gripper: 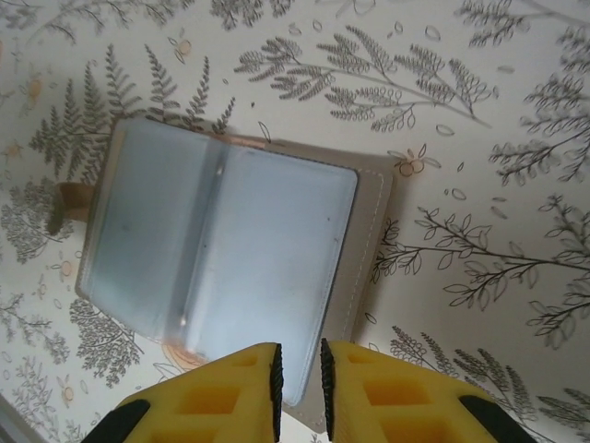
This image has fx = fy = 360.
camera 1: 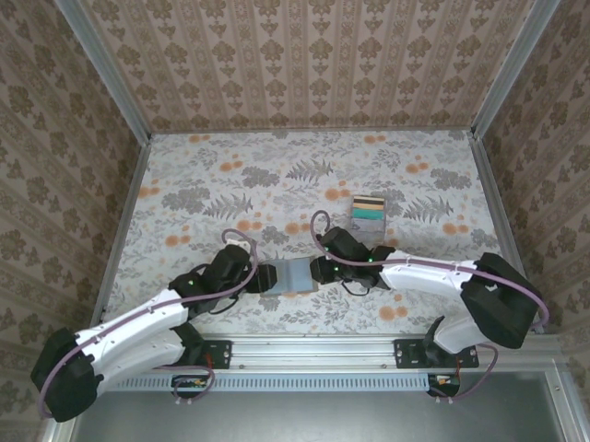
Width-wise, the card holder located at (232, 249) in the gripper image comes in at 9.9 centimetres.
